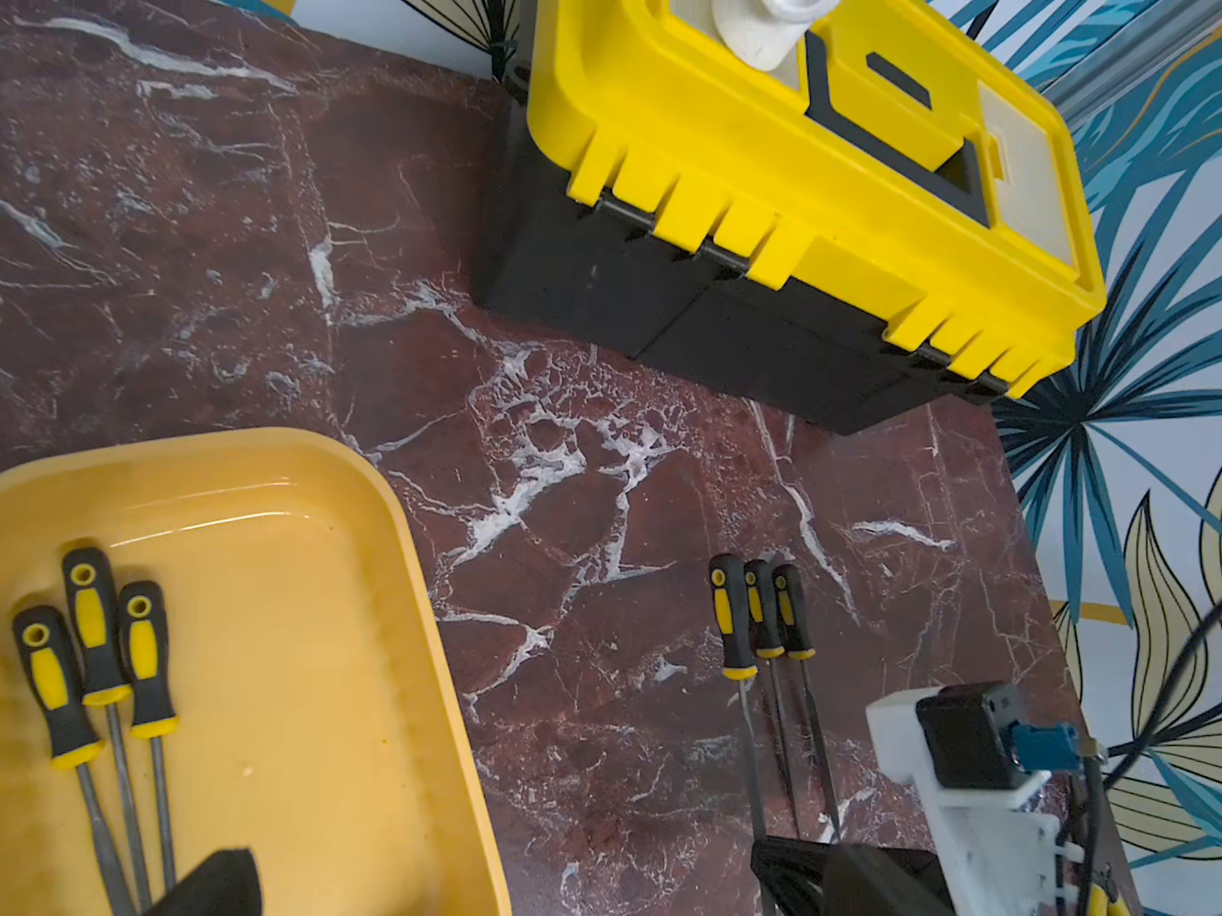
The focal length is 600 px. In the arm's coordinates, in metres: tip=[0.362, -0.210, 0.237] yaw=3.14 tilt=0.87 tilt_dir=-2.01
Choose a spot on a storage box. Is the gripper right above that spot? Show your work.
Storage box: pixel (315, 702)
Where the gripper would land: (332, 778)
Gap right in the picture ≈ -0.010 m
Gap up in the picture ≈ 0.033 m
Picture right, in the arm's axes = (cos(yaw), sin(yaw)) = (cos(3.14), sin(3.14)) = (-1.000, 0.002)
Picture up, in the arm's axes = (-sin(yaw), cos(yaw)) = (-0.002, -1.000)
Move = gap right × picture right + gap up × picture up = -0.010 × (-1.000, 0.002) + 0.033 × (-0.002, -1.000) = (0.010, -0.033) m
Goal = tip + move = (0.362, -0.210) + (0.010, -0.033) = (0.372, -0.243) m
Length of the move = √(0.010² + (-0.033)²) = 0.034 m
Lined up (within 0.02 m)? 0.034 ≥ 0.02, so no
